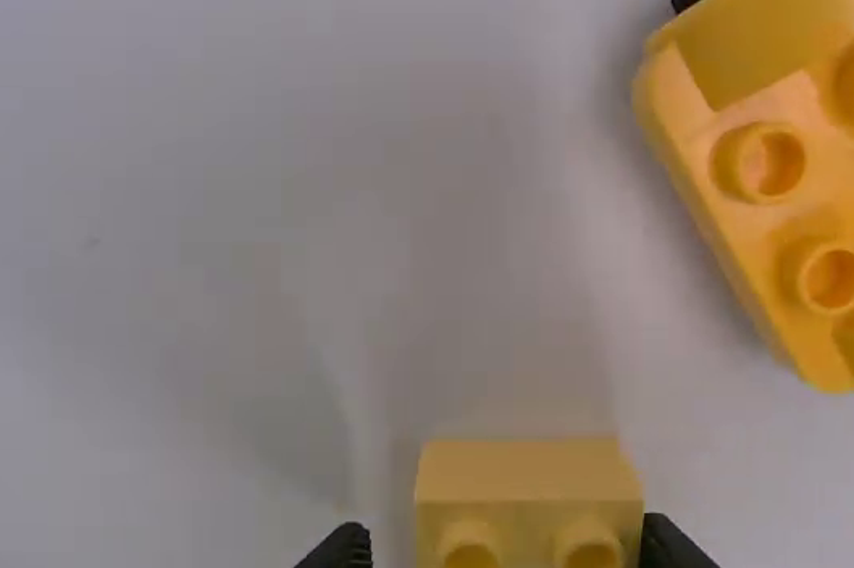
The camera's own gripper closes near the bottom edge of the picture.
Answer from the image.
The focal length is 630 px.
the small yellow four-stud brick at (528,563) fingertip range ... 0.010 m
